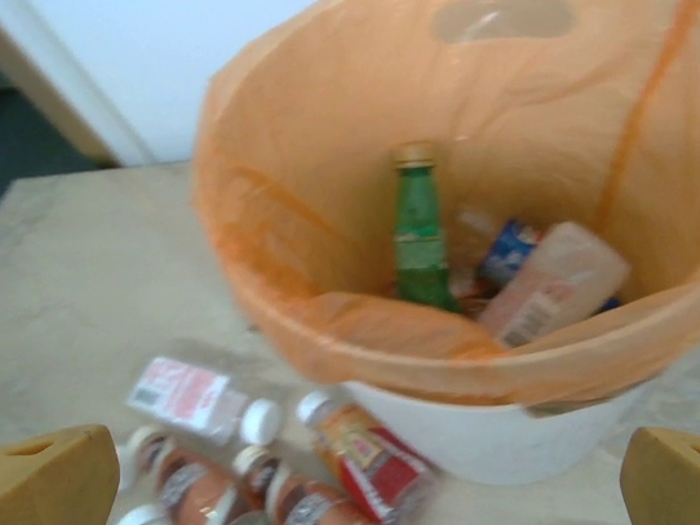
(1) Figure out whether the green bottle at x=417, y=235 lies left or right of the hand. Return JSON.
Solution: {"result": "right"}
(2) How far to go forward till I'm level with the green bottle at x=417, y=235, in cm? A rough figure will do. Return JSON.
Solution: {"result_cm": 27}
